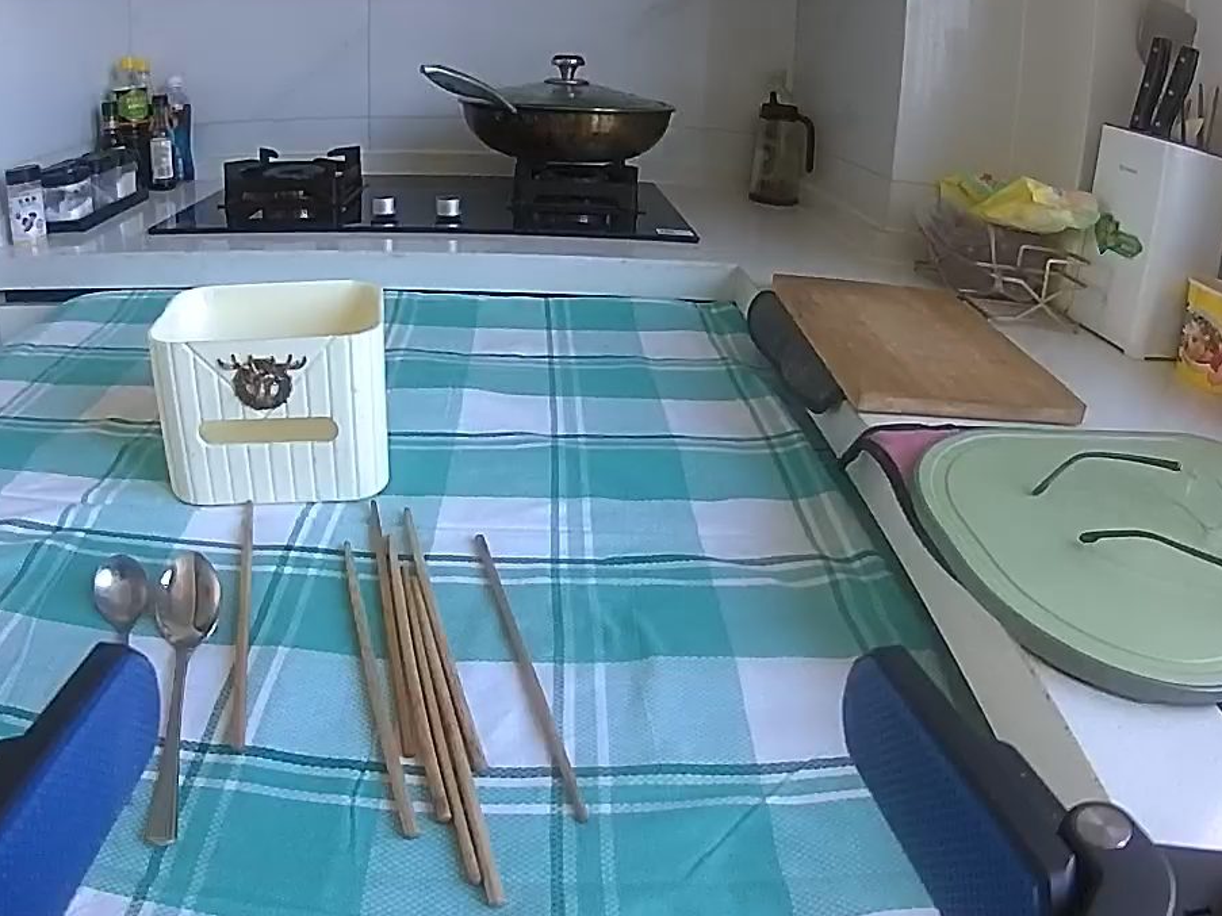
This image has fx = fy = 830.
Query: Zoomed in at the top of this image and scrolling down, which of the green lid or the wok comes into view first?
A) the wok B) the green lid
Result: A
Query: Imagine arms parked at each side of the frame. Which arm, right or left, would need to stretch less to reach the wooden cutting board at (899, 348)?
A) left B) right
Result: B
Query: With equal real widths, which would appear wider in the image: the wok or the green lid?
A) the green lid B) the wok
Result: A
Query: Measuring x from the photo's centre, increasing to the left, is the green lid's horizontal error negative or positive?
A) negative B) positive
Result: A
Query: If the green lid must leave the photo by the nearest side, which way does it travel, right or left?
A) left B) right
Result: B
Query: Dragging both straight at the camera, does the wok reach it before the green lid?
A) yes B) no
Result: B
